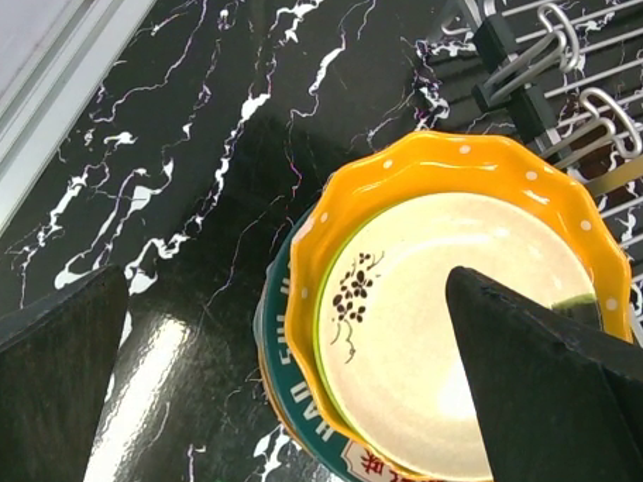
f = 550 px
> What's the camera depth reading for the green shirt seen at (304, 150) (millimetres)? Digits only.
No green shirt in this image.
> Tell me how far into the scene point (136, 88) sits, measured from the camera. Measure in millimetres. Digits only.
410
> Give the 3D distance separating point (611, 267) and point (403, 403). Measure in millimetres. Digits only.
142
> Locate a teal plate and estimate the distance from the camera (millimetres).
(275, 355), 312 mm
